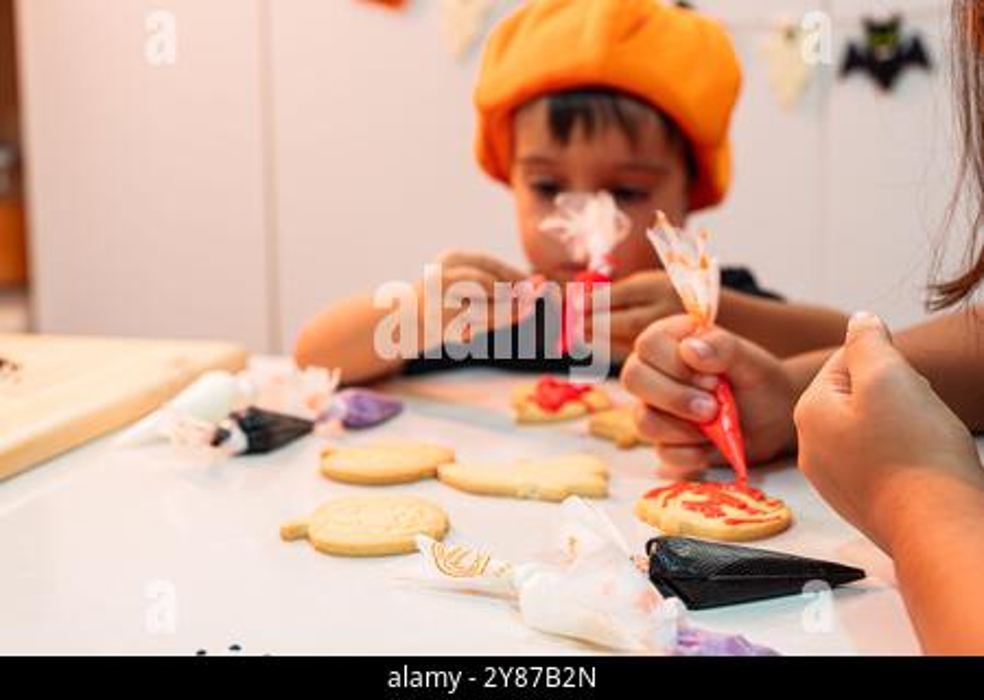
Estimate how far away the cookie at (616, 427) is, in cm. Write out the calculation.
Opposite edges: (587, 430), (639, 431)
True span ≈ 4.2 cm
Span in pixels = √((639 - 587)² + (431 - 430)²) = 52 px
Focal length ≈ 1140 px
Depth = focal length · true span / span in pixels = 1140 · 4.2 / 52 = 92.1 cm
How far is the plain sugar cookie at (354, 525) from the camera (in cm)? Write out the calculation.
Opposite edges: (280, 526), (450, 525)
True span ≈ 9.7 cm
Span in pixels = √((450 - 280)² + (526 - 525)²) = 170 px
Depth = focal length · true span / span in pixels = 1140 · 9.7 / 170 = 65.0 cm
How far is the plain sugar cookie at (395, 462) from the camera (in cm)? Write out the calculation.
Opposite edges: (319, 466), (455, 457)
True span ≈ 9.5 cm
Span in pixels = √((455 - 319)² + (466 - 457)²) = 136 px
Depth = focal length · true span / span in pixels = 1140 · 9.5 / 136 = 79.6 cm
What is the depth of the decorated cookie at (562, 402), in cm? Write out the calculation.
Opposite edges: (511, 404), (611, 397)
True span ≈ 8.8 cm
Span in pixels = √((611 - 511)² + (404 - 397)²) = 100 px
Depth = focal length · true span / span in pixels = 1140 · 8.8 / 100 = 100.3 cm
